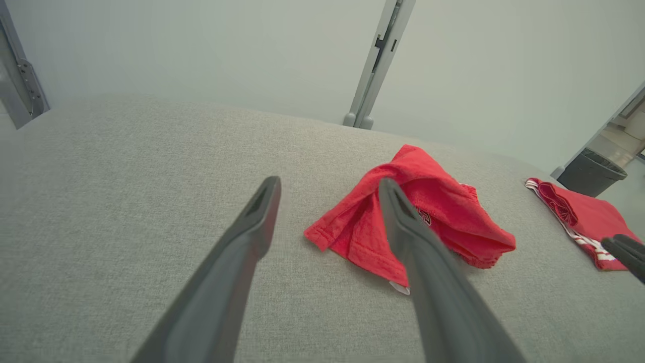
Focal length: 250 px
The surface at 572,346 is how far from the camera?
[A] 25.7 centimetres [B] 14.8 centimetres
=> [A]
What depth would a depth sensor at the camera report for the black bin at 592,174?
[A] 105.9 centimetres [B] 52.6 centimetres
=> [A]
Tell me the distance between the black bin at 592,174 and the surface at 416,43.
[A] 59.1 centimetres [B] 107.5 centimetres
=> [B]
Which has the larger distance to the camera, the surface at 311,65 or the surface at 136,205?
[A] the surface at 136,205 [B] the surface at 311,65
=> [B]
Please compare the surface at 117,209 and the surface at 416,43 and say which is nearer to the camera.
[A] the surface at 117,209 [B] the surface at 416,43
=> [A]
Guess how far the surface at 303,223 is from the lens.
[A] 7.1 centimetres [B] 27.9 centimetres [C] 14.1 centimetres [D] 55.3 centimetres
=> [B]
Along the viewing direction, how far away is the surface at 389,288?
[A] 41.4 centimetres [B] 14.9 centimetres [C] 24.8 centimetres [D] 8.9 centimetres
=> [C]
